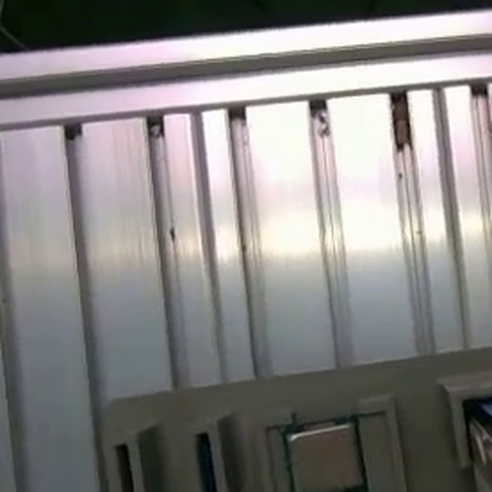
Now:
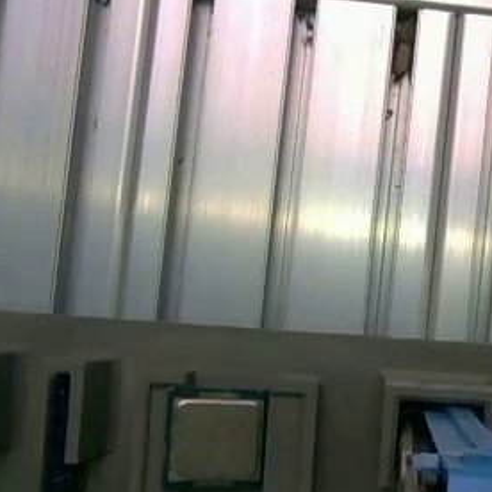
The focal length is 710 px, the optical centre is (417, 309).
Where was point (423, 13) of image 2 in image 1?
[410, 93]
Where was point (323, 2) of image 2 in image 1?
[331, 102]
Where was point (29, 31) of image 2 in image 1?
[105, 171]
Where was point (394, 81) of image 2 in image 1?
[398, 150]
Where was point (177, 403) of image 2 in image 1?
[290, 439]
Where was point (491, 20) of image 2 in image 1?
[465, 88]
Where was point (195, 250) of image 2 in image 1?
[272, 313]
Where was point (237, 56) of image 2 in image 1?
[273, 156]
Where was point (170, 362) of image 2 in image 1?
[274, 408]
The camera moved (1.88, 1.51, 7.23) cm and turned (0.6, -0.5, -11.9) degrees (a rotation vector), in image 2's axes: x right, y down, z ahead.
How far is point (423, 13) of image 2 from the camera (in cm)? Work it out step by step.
Same point in image 1: (410, 93)
Lens distortion: small
Without the rotation = (410, 93) rotated by (-0.6, 0.5, 11.9) degrees = (460, 105)
Disparity in y = 105 − 13 = 92 px
Pixels from centre = 105 − 309 = -204 px
Depth = (focal length × move down − pixels from centre × move ahead) ÷ disparity = (710 × 1.51 − (-204) × 7.23) ÷ 92 = (1072.1 − (-1474.92)) ÷ 92 = 2547.02 ÷ 92 = 27.7 cm
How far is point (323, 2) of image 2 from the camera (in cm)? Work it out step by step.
Same point in image 1: (331, 102)
Lens distortion: small
Without the rotation = (331, 102) rotated by (-0.6, 0.5, 11.9) degrees = (381, 98)
Disparity in y = 98 − 2 = 96 px
Pixels from centre = 98 − 309 = -211 px
Depth = (focal length × move down − pixels from centre × move ahead) ÷ disparity = (710 × 1.51 − (-211) × 7.23) ÷ 96 = (1072.1 − (-1525.53)) ÷ 96 = 2597.63 ÷ 96 = 27.1 cm
